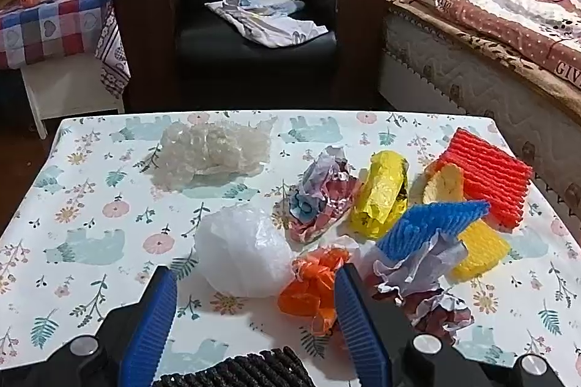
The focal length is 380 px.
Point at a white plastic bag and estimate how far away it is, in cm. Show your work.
Pixel: (243, 250)
Edge pixels: (234, 206), (254, 298)
Apparent size = sqrt((254 - 234)**2 + (298 - 206)**2) = 94 px
Real size ~ 5.7 cm
Depth = focal length * real size / apparent size = 380 * 5.7 / 94 = 23.0 cm
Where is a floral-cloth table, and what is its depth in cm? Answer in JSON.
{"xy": [77, 241], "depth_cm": 27.3}
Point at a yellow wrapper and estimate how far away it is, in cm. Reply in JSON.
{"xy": [380, 192], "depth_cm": 28.5}
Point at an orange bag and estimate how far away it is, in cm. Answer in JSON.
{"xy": [313, 290], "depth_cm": 20.4}
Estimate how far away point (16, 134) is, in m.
1.403
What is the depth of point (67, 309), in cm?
22.2
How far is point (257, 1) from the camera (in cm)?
135.7
